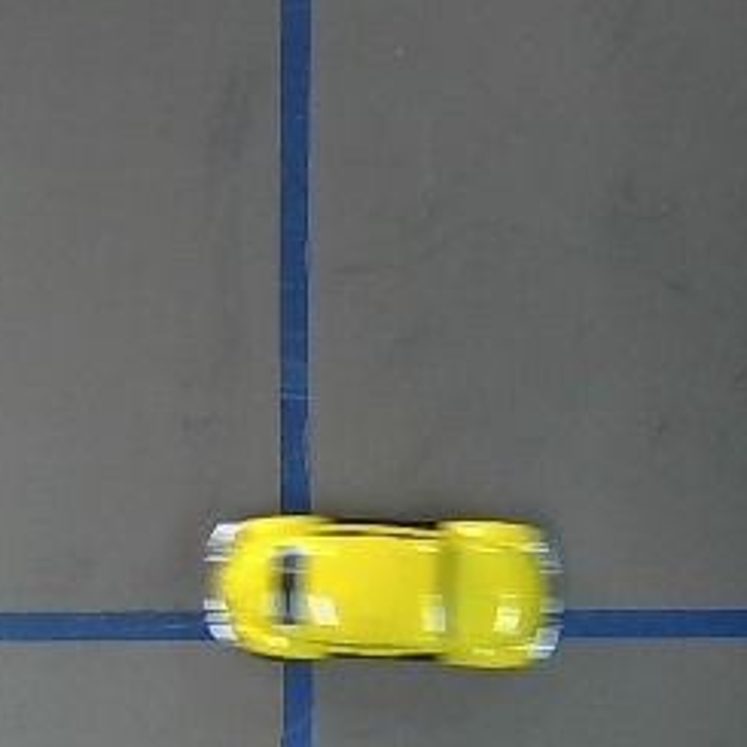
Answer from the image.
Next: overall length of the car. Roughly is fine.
Approximately 5 in.
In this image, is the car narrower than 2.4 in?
Yes.
